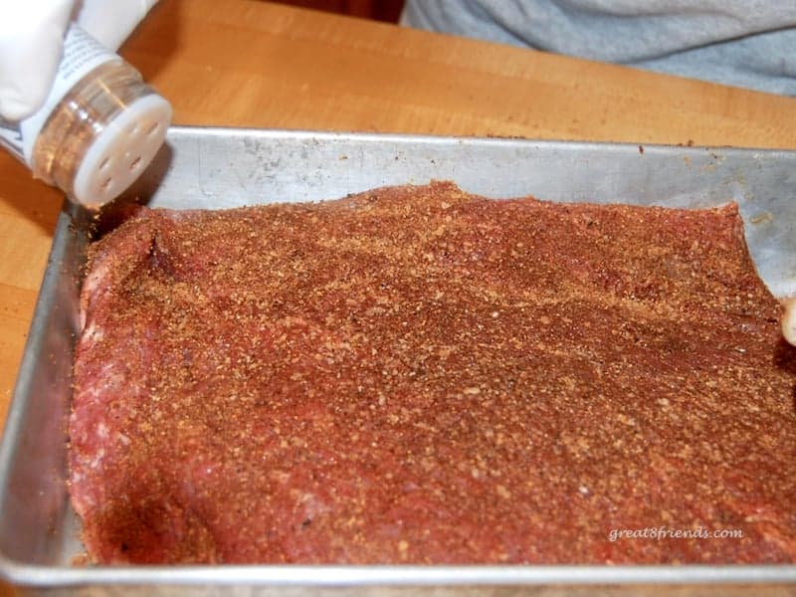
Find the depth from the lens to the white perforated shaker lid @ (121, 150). Roughly 37.8cm.
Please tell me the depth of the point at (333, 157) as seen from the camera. Roughly 47.9cm from the viewpoint.
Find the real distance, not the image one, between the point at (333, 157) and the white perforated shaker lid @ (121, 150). That's roughly 11.8cm.
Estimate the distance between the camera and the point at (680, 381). Depth: 40.7cm.
